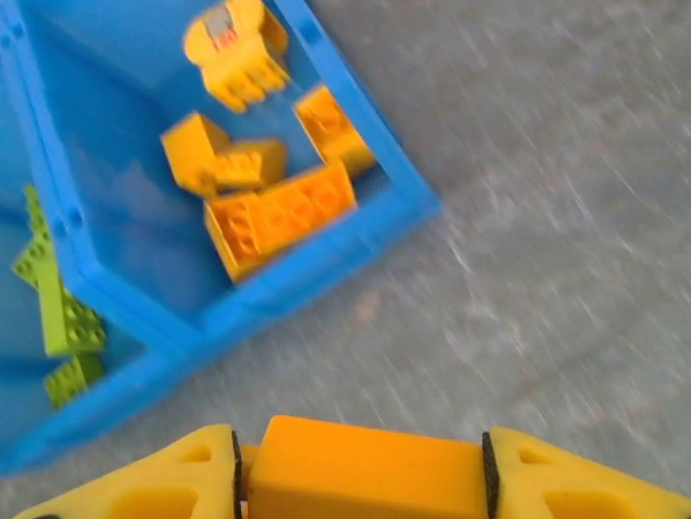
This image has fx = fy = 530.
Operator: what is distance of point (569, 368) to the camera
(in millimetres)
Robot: Approximately 257 mm
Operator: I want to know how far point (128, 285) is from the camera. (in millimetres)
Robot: Approximately 254 mm
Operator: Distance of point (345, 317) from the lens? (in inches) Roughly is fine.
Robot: Approximately 12 in
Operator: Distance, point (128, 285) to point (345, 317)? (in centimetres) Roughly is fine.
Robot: Approximately 12 cm
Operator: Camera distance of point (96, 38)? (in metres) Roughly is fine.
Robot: Approximately 0.36 m
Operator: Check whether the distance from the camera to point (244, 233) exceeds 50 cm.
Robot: No
